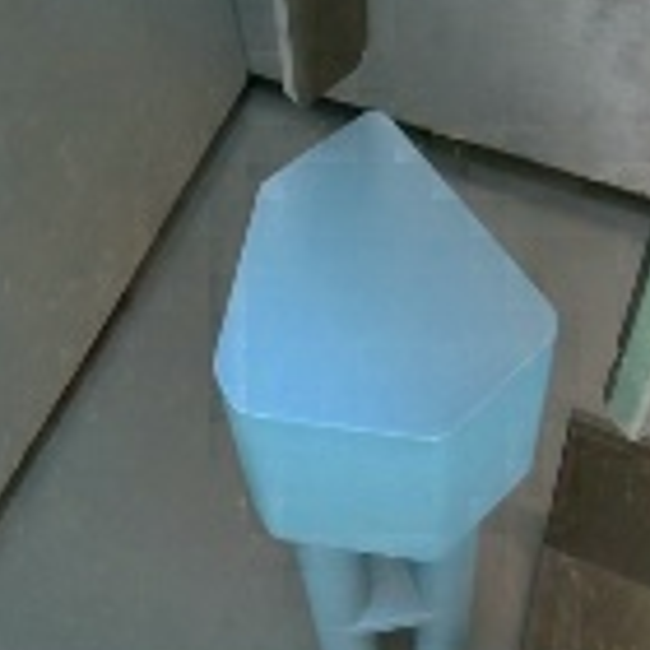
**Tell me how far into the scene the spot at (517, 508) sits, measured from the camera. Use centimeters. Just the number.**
28.2

